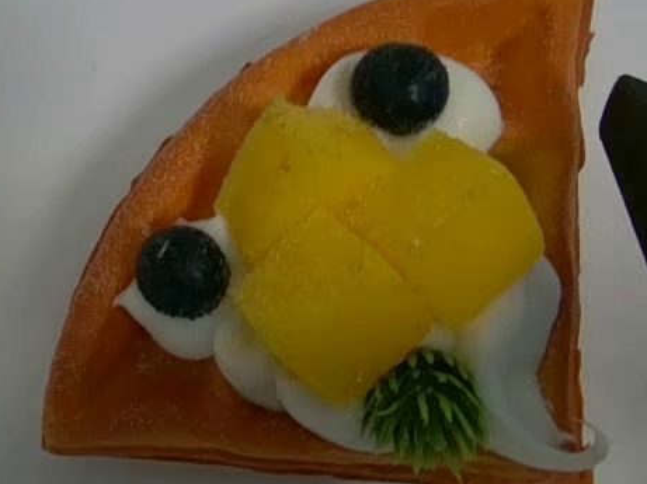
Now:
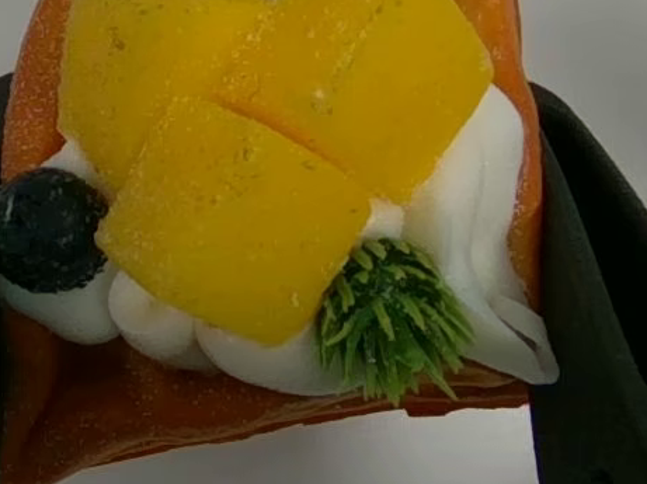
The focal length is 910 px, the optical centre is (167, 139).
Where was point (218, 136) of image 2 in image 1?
moved
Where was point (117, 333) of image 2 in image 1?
on the gripper
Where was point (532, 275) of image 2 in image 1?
on the gripper
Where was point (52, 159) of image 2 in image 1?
on the gripper
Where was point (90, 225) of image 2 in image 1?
on the gripper
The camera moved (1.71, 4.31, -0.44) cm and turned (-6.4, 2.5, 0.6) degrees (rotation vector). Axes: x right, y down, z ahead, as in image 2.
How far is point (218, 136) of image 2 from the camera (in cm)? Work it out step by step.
Match in image 1: it moved, so can't triangulate
Depth ≈ 8.9 cm
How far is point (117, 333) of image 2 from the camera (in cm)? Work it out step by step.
Match in image 1: it moves with the camera, so can't triangulate
Depth ≈ 10.3 cm
